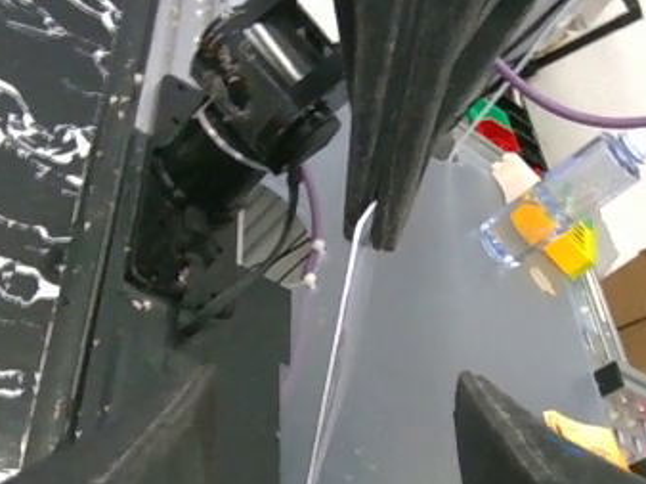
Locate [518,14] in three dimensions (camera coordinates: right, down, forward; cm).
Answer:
(4.5, -5.2, 17.5)

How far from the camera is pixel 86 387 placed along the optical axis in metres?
0.38

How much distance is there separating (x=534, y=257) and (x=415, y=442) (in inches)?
14.40

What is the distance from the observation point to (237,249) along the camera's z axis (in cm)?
50.2

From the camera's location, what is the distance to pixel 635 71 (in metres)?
2.88

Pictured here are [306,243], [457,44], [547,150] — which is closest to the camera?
[457,44]

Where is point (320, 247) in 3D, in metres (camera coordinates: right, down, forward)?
(-0.002, 0.005, 0.561)

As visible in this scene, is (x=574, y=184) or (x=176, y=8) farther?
(x=574, y=184)

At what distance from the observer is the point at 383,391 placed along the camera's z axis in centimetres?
51.5

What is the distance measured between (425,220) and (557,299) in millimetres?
194

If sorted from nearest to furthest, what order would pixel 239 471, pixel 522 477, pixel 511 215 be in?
pixel 522 477 < pixel 239 471 < pixel 511 215

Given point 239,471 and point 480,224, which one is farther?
point 480,224

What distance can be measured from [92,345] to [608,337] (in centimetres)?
60.9

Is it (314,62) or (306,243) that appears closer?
(314,62)

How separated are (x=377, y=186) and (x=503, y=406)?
5.2 cm

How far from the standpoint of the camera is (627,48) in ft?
9.66

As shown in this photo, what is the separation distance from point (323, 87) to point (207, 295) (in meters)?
0.14

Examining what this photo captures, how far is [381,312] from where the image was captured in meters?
0.57

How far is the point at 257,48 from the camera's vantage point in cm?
41.1

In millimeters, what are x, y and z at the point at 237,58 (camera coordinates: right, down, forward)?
(-46, -98, 413)

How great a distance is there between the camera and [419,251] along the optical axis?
658mm

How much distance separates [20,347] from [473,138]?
2.111 feet

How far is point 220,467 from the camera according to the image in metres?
0.39
